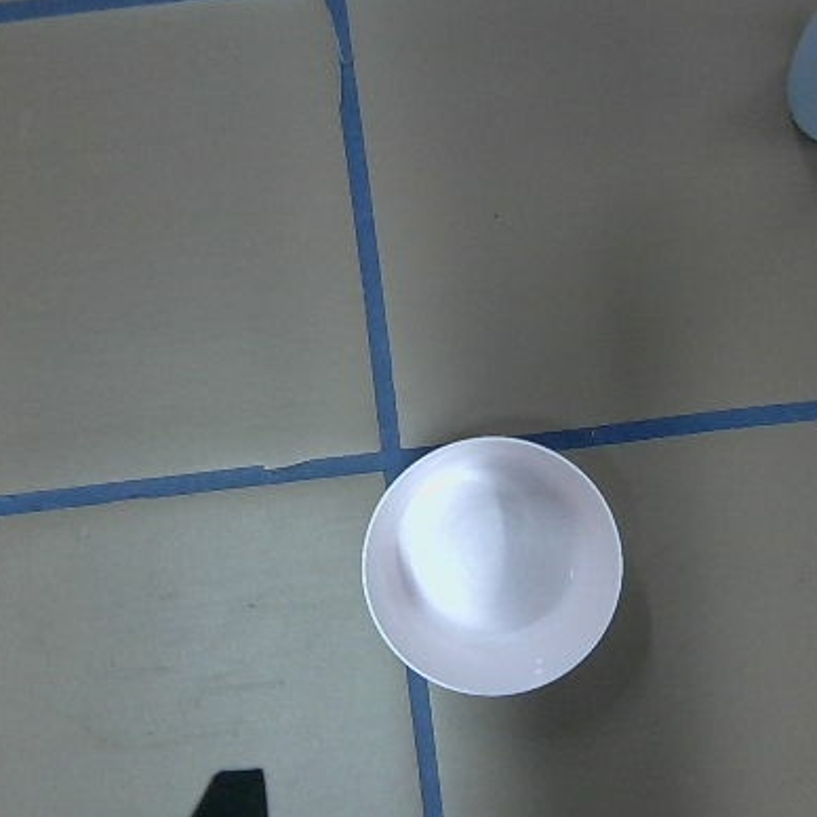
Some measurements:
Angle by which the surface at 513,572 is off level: 2°
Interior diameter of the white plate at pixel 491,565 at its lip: 0.112 m
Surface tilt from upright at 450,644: 22°
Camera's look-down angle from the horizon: 86°
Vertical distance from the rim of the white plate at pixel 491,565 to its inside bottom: 0.042 m
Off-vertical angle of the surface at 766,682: 90°
